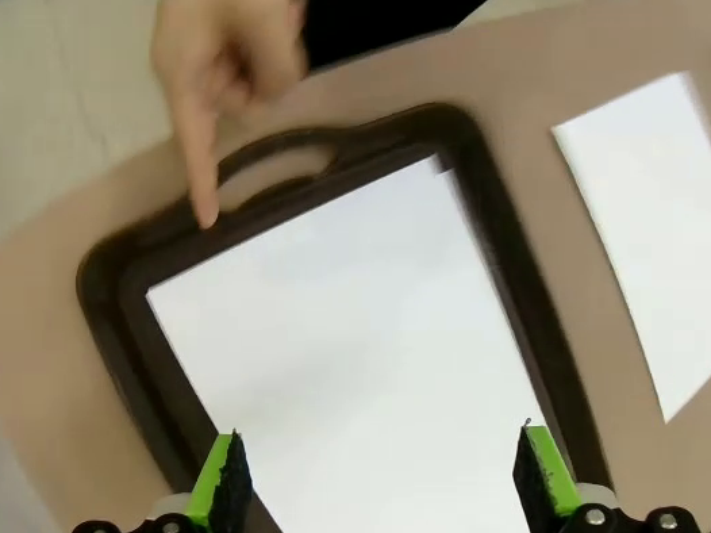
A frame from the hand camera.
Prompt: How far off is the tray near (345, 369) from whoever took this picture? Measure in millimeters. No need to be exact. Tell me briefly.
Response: Looks like 321 mm.

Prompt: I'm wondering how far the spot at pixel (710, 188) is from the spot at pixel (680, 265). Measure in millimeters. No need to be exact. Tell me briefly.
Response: Just about 103 mm.

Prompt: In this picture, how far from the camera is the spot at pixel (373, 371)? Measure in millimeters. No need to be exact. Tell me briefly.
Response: Somewhere near 325 mm.

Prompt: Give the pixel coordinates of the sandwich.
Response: There isn't a sandwich in this view.

